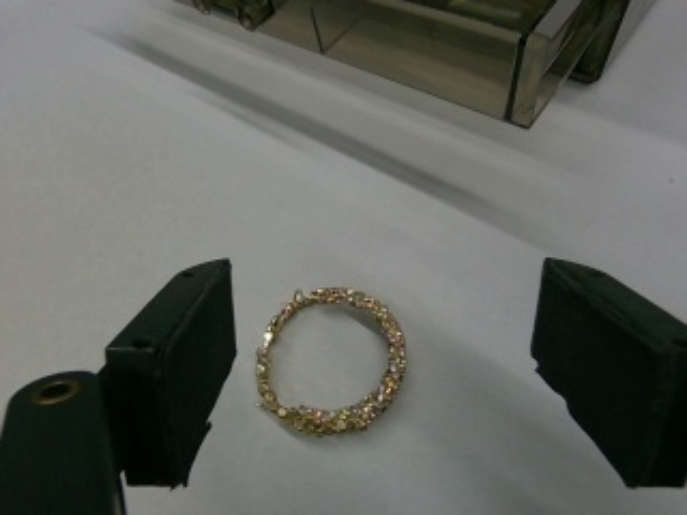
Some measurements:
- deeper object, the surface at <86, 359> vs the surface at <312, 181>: surface at <312, 181>
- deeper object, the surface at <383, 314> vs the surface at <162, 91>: surface at <162, 91>
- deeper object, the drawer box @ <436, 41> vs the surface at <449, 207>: surface at <449, 207>
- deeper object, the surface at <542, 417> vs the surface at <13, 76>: surface at <13, 76>
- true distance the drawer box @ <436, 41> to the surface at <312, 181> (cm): 7.0
